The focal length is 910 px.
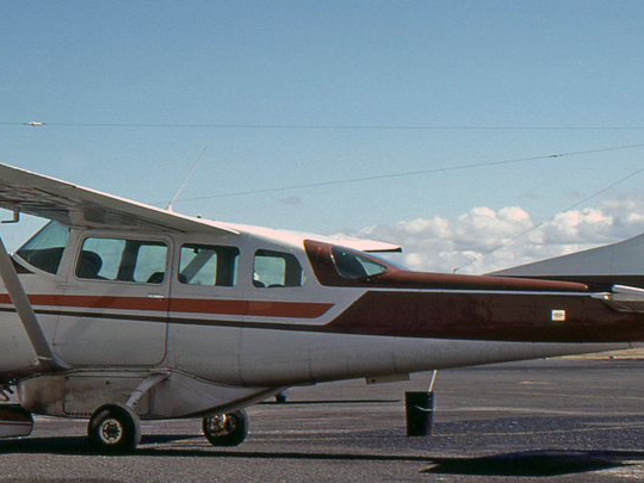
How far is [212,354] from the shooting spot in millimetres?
11292

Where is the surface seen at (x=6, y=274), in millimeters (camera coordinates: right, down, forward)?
(-3900, 416, 11234)

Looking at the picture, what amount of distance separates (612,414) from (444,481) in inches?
392

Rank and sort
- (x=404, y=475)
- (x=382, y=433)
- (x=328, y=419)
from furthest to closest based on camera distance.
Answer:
(x=328, y=419), (x=382, y=433), (x=404, y=475)

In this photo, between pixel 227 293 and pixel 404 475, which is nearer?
pixel 404 475

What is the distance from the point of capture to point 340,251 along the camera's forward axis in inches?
445

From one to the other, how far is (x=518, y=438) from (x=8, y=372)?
273 inches

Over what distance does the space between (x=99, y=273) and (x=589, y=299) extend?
239 inches

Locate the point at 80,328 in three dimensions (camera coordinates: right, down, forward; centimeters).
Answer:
(-309, 112, 1161)

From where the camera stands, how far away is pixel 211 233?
1144cm

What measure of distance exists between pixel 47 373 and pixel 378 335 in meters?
4.42

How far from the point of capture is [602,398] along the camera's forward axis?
22339 mm

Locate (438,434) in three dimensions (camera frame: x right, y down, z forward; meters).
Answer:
(1.68, 2.79, 13.07)

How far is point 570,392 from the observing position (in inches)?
1000

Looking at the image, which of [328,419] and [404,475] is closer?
[404,475]

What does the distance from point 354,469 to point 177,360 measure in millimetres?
3242

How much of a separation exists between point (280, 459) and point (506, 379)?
28.3 meters

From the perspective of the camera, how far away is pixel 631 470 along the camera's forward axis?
9.02 metres

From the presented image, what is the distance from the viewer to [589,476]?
8627 mm

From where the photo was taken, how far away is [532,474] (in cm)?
880

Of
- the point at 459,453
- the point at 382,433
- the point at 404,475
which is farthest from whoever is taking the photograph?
the point at 382,433

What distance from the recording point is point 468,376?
43.9m

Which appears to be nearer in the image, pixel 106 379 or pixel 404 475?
pixel 404 475
